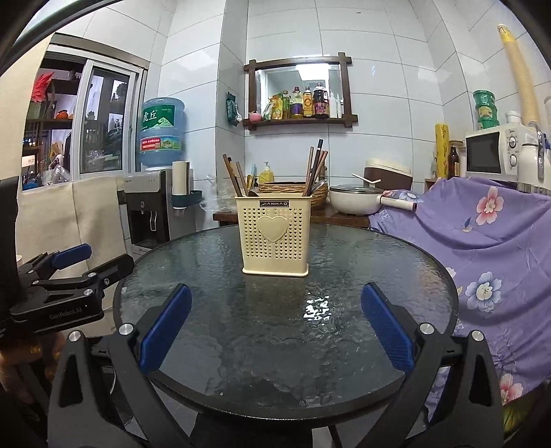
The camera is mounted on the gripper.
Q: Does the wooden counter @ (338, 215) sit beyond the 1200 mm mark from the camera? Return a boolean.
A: false
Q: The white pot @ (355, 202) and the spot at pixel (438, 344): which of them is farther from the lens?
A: white pot @ (355, 202)
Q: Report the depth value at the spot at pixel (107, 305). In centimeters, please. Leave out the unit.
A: 85.9
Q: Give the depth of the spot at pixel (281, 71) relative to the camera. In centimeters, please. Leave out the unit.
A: 127.7
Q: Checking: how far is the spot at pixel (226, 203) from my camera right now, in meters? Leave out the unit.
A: 1.147
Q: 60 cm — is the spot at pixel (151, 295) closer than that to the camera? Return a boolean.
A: true
